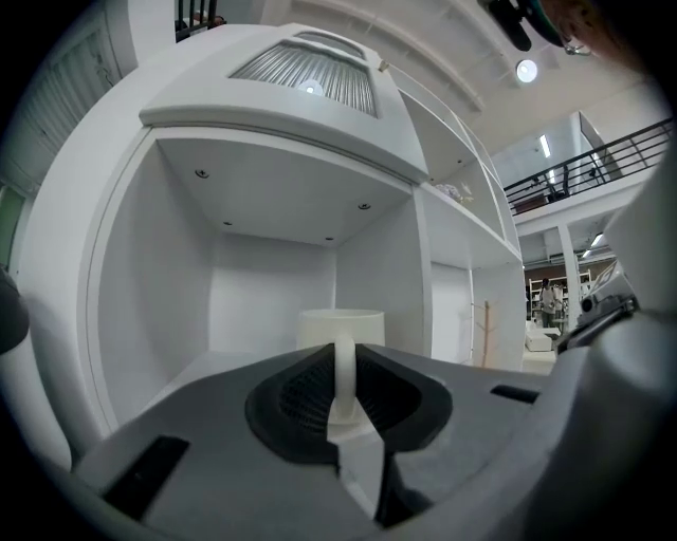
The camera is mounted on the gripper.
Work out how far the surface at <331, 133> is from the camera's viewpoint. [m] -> 0.111 metres
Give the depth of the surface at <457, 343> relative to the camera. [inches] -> 21.6 inches
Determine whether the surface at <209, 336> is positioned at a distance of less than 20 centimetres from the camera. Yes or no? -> No
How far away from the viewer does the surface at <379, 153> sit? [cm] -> 13.1 centimetres
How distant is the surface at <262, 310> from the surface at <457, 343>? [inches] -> 28.9 inches
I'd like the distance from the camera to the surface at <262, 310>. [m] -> 0.294 metres
